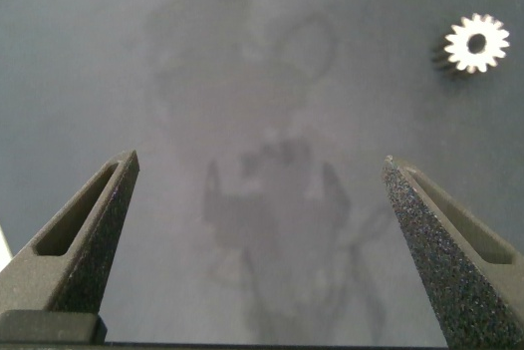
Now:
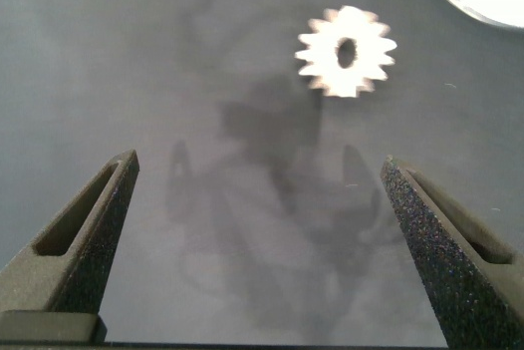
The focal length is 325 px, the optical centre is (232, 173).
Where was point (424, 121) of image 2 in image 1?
[507, 110]
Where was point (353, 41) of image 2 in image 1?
[484, 37]
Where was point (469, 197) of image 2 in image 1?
out of view
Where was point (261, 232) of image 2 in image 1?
[368, 158]
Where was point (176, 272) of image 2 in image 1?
[296, 172]
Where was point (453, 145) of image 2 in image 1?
[523, 133]
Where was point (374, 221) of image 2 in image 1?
[451, 173]
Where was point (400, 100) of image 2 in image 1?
[495, 91]
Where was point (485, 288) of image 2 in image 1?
on the gripper
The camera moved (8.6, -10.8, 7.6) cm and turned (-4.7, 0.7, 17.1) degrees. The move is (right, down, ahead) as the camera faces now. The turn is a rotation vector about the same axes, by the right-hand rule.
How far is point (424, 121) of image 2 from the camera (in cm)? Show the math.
Same point in image 1: (507, 110)
Lens distortion: small
Without the rotation = (507, 110) rotated by (4.7, -0.7, -17.1) degrees = (473, 3)
Disparity in y = 3 - 121 = -118 px
Pixels from centre = 3 - 173 = -170 px
Depth = (focal length * move down - pixels from centre * move ahead) / disparity = (325 * (-10.8) - (-170) * 7.6) / (-118) = (-3510 - (-1292)) / (-118) = -2218 / (-118) = 18.8 cm
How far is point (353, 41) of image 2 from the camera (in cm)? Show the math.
Same point in image 1: (484, 37)
Lens distortion: small
Without the rotation = (484, 37) rotated by (4.7, -0.7, -17.1) degrees = (433, -65)
Disparity in y = -65 - 41 = -106 px
Pixels from centre = -65 - 173 = -238 px
Depth = (focal length * move down - pixels from centre * move ahead) / disparity = (325 * (-10.8) - (-238) * 7.6) / (-106) = (-3510 - (-1808.8)) / (-106) = -1701.2 / (-106) = 16.0 cm
